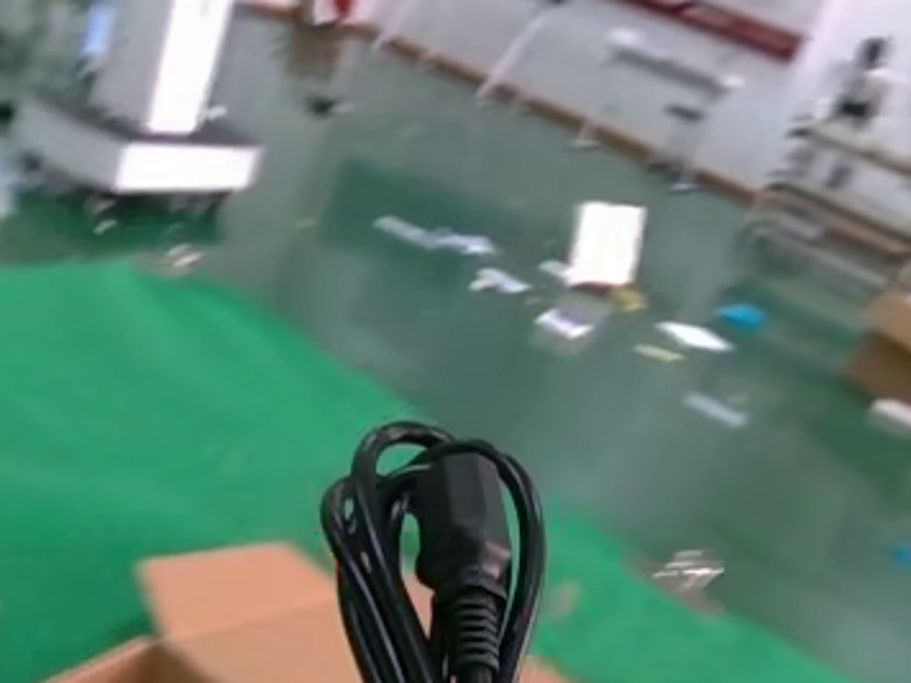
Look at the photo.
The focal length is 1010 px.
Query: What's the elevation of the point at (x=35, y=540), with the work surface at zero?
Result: 0.000 m.
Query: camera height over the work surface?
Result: 0.340 m.
